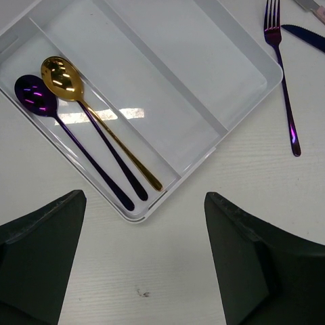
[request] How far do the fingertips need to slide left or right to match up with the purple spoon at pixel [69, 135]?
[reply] 10 cm to the left.
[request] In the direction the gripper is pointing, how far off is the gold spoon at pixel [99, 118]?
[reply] 18 cm.
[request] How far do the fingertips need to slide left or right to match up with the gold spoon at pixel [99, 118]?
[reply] 7 cm to the left.
